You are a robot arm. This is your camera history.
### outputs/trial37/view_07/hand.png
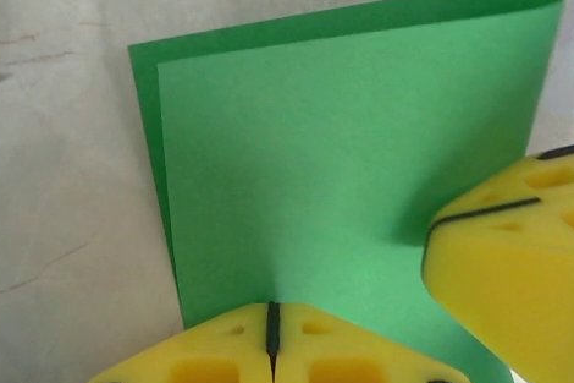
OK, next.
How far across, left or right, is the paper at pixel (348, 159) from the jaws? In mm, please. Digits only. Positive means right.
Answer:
15
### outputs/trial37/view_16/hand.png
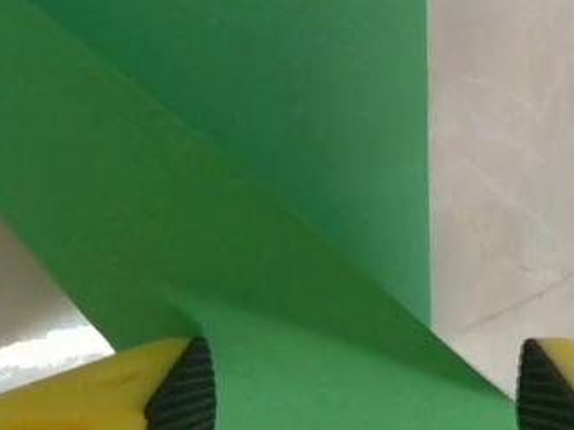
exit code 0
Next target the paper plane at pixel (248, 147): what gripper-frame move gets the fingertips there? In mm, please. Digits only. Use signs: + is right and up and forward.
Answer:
(-17, 22, 23)
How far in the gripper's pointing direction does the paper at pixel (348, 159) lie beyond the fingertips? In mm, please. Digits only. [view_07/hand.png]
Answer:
14
